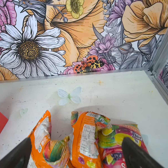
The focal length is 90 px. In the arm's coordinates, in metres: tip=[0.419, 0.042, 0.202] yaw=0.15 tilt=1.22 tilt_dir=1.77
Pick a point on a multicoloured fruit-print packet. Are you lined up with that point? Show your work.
Multicoloured fruit-print packet: pixel (119, 136)
Spot straight below the gripper: (85, 163)
Error right in the image ≈ 0.085 m
Error up in the image ≈ 0.046 m
Image right, in the arm's axes = (cos(yaw), sin(yaw)) = (cos(0.15), sin(0.15)) = (0.989, 0.149)
Image up, in the arm's axes = (-sin(yaw), cos(yaw)) = (-0.149, 0.989)
Move = error right × image right + error up × image up = 0.085 × (0.989, 0.149) + 0.046 × (-0.149, 0.989) = (0.077, 0.058) m
Target = tip + move = (0.419, 0.042) + (0.077, 0.058) = (0.496, 0.100) m
Distance to move = √(0.077² + 0.058²) = 0.096 m
Lined up (within 0.02 m)? 0.096 ≥ 0.02, so no
